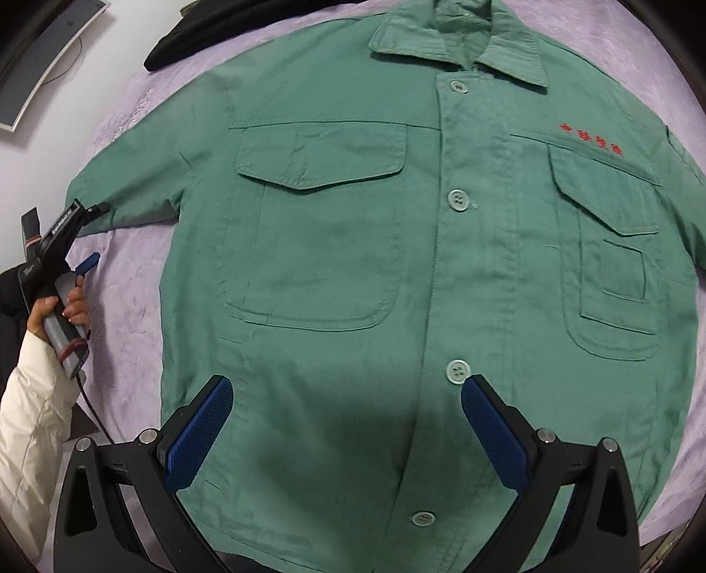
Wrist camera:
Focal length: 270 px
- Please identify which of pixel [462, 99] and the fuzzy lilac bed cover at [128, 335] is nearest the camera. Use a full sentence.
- Of pixel [462, 99] and the fuzzy lilac bed cover at [128, 335], the one in front from the camera's view is pixel [462, 99].
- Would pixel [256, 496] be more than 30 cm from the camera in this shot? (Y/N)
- N.
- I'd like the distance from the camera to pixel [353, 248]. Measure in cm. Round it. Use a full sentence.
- Pixel [353, 248] has a depth from the camera of 16 cm.
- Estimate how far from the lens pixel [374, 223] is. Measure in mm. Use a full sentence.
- Looking through the camera, pixel [374, 223] is about 158 mm away.
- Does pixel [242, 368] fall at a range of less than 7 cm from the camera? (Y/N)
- N.
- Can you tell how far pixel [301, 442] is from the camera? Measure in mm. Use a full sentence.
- The distance between the lens and pixel [301, 442] is 150 mm.
